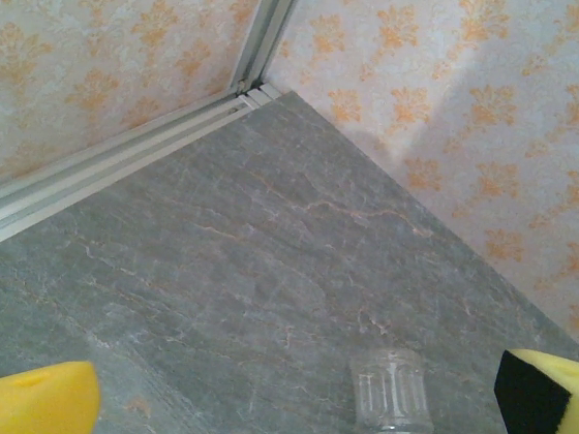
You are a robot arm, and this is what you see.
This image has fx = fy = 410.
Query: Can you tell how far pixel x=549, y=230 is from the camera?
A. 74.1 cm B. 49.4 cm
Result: B.
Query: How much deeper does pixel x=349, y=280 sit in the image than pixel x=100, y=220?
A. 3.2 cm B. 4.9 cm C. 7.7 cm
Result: C.
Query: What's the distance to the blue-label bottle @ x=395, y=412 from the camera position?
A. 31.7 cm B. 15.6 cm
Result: A.
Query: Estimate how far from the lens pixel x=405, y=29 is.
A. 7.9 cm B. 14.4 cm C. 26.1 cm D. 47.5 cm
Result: D.
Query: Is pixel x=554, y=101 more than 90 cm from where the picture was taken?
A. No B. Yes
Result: A.
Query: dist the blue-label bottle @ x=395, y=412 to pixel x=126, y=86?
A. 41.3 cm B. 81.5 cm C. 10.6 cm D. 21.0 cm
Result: A.
